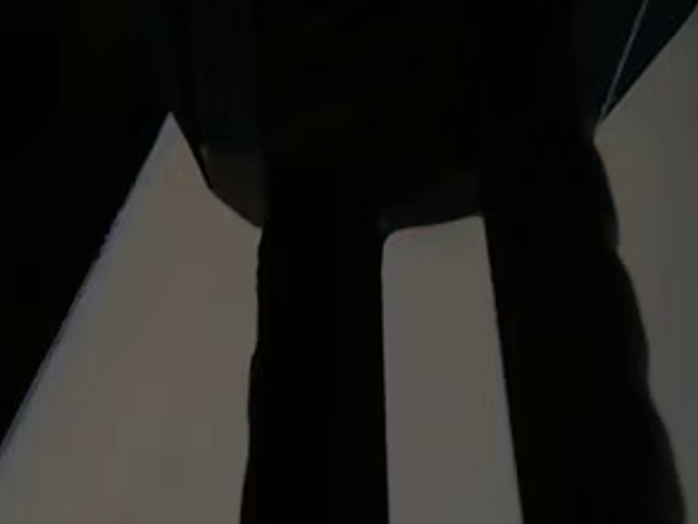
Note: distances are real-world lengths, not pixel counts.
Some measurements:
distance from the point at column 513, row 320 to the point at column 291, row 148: 2.0 centimetres
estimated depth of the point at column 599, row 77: 7.8 centimetres
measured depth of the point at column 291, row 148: 6.9 centimetres
